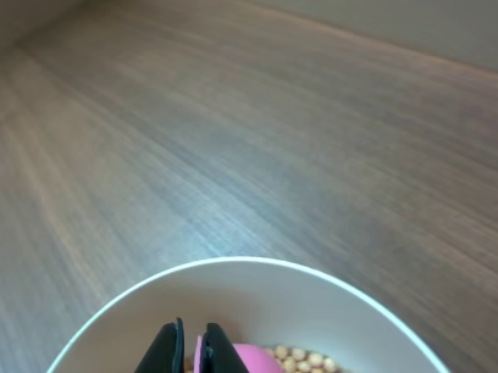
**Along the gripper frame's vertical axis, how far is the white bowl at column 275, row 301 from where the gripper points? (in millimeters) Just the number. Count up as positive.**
-49

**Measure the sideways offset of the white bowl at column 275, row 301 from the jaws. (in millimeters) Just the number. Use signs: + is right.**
37

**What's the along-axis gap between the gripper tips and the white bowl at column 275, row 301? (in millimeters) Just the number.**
75

